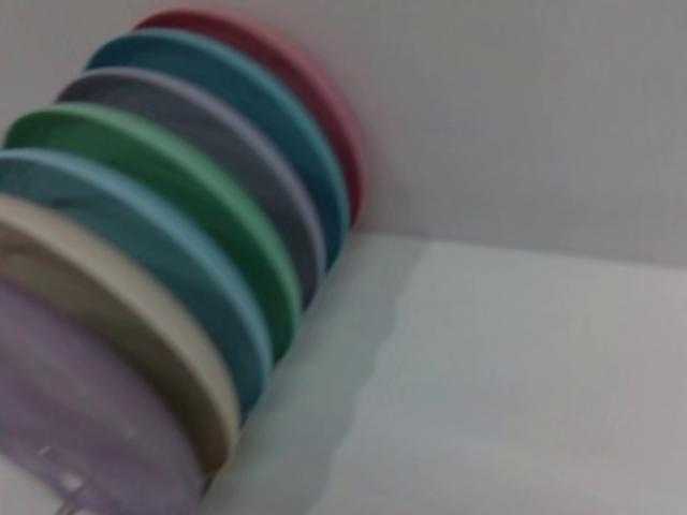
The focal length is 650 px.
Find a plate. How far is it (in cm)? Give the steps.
Location: (111, 136)
Edges: (49, 107), (299, 303)
Size in the image = √((299 − 49)² + (303 − 107)²) = 318 px
Actual size ≈ 14.5 cm
Depth = focal length × actual size ÷ size in the image = 650 × 14.5 ÷ 318 = 29.6 cm
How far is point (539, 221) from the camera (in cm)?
40.4
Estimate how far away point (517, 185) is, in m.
0.390
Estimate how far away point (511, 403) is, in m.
0.348
